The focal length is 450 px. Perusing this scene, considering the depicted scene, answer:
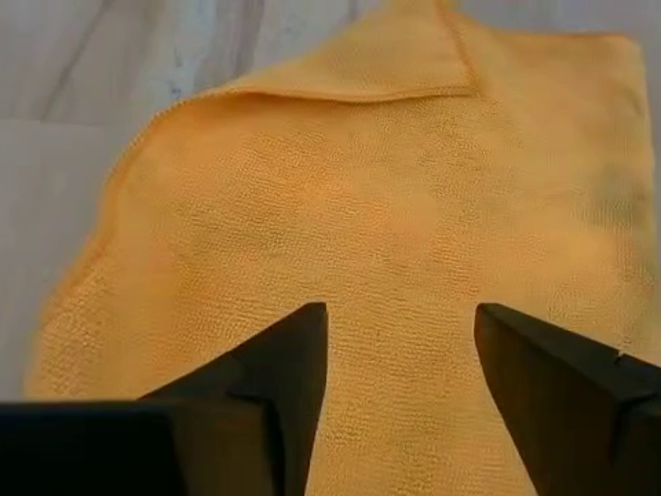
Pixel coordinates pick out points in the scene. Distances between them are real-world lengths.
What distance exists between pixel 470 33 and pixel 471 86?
4.0 cm

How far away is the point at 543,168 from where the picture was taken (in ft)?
0.671

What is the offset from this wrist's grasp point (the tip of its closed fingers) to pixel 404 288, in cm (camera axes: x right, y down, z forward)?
(1.3, -0.3, 6.1)

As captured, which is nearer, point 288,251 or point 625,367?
point 625,367

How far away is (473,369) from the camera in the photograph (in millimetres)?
156

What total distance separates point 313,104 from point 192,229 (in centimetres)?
7.8

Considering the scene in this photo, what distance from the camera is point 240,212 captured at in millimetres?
173

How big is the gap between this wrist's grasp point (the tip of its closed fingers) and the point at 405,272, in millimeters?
67

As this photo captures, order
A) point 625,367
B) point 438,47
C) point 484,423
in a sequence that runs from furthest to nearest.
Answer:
point 438,47 > point 484,423 > point 625,367

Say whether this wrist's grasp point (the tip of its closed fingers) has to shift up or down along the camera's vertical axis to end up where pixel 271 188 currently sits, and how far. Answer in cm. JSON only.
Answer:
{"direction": "up", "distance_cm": 4.2}

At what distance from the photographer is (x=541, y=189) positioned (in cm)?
19.9

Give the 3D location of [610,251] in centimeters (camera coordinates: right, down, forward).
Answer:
(12.1, 0.1, 18.7)

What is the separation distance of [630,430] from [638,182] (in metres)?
0.195

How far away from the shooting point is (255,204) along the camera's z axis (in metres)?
0.176

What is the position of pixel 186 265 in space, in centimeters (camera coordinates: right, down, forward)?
(-5.1, 0.6, 16.3)

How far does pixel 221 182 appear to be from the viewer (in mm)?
176

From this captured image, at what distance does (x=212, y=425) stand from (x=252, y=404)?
0.042ft

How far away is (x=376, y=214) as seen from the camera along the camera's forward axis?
7.22 inches

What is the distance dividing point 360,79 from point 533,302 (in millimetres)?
125

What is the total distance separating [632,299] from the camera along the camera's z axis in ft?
0.586

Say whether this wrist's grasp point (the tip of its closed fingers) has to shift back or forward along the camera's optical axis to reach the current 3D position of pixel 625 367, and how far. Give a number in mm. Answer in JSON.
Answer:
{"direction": "back", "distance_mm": 43}

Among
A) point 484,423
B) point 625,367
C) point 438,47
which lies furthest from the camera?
point 438,47

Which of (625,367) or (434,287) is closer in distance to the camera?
(625,367)

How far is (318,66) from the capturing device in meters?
0.209

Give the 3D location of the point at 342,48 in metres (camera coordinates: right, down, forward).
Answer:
(0.006, -0.097, 0.218)

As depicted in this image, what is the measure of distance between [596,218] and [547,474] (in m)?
0.156
